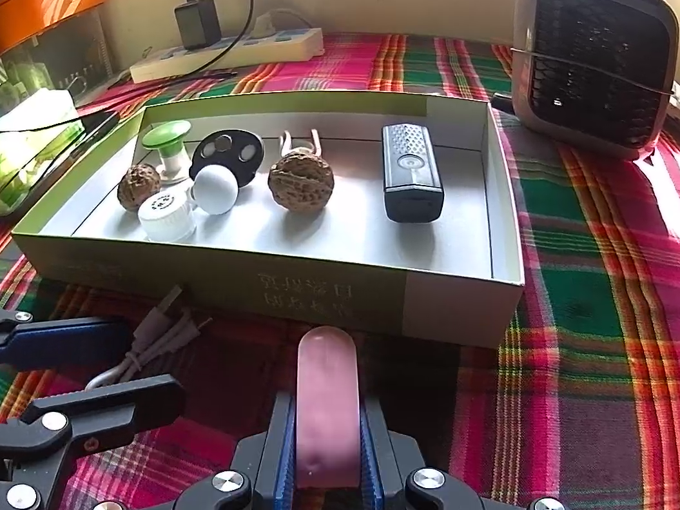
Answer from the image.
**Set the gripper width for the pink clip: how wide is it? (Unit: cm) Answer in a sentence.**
The pink clip measures 1.7 cm across.

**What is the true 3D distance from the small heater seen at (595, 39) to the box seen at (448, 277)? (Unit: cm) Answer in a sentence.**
From the small heater seen at (595, 39) to the box seen at (448, 277) it is 20.7 cm.

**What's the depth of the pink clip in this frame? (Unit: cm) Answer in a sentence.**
The distance from the camera to the pink clip is 11.5 cm.

